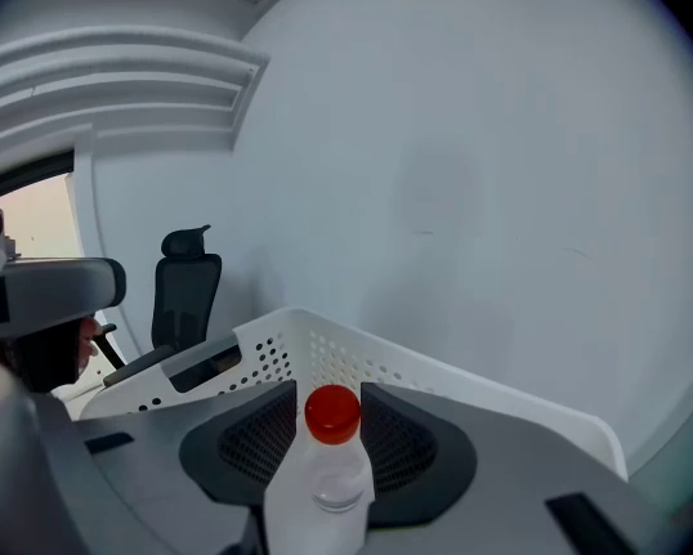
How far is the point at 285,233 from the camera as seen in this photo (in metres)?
0.99

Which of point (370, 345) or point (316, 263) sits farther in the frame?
point (316, 263)

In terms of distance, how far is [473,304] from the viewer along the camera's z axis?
549 mm

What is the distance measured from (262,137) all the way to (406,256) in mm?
999

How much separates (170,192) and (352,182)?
1.13 meters

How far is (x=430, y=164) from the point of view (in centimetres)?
51.6

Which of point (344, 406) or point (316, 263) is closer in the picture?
point (344, 406)

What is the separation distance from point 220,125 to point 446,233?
5.029 ft

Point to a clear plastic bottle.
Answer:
[320,496]

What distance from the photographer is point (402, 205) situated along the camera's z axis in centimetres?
60.5

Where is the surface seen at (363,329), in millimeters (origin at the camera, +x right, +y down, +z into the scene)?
(78, 225, 836)

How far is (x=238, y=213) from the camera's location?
4.084 ft

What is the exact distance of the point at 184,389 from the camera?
13.8 cm

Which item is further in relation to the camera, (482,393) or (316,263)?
(316,263)

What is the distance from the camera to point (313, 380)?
265 mm

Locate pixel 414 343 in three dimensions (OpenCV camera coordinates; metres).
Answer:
(0.258, 0.245, 0.702)

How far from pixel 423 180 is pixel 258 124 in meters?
0.98

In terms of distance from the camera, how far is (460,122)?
429 millimetres
